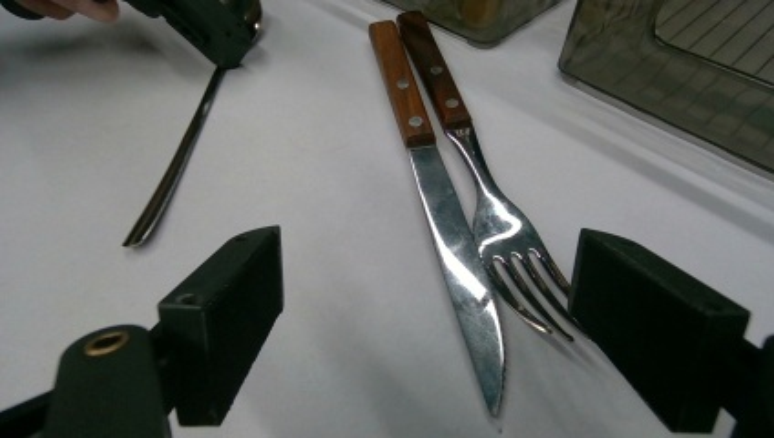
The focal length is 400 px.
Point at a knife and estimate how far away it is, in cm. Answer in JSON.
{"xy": [468, 285], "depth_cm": 13.2}
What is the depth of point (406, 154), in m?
0.172
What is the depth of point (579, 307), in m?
0.086
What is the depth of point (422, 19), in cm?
21.8
